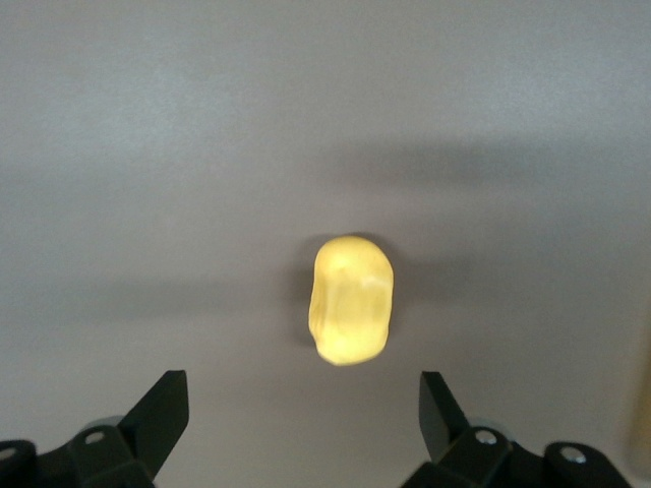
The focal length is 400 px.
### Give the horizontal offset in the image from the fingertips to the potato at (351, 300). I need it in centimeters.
2.4 to the right

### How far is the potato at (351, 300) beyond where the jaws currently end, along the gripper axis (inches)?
3.0

